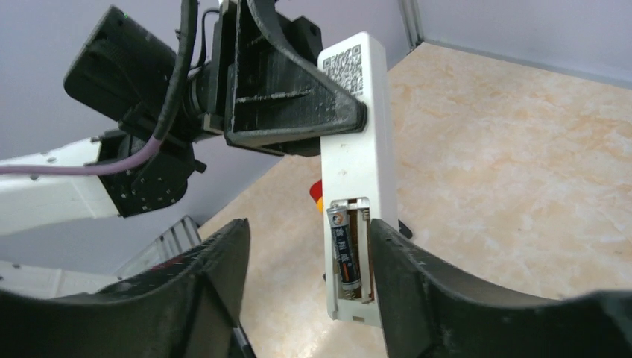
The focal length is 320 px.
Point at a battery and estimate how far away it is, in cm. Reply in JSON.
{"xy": [336, 212], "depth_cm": 16.3}
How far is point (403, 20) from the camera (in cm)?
80.9
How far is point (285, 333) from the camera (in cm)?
48.0
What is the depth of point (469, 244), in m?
0.453
